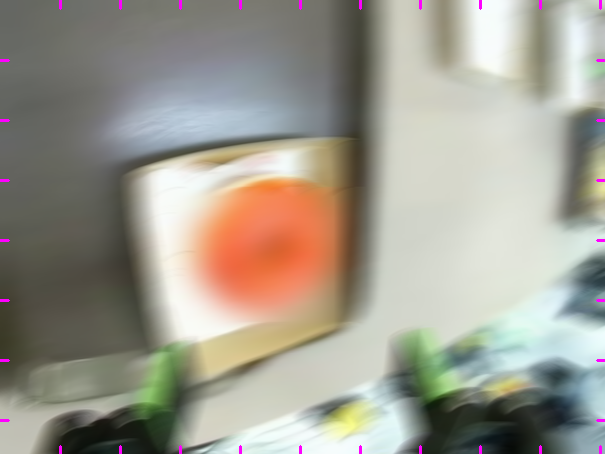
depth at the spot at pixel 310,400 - 355 mm
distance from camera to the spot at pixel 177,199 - 213 mm
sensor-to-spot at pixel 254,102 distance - 246 mm
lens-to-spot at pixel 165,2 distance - 198 mm
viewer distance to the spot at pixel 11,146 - 178 mm
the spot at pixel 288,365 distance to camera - 327 mm
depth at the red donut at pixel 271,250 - 241 mm
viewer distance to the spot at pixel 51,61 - 176 mm
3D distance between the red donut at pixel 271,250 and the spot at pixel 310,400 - 195 mm
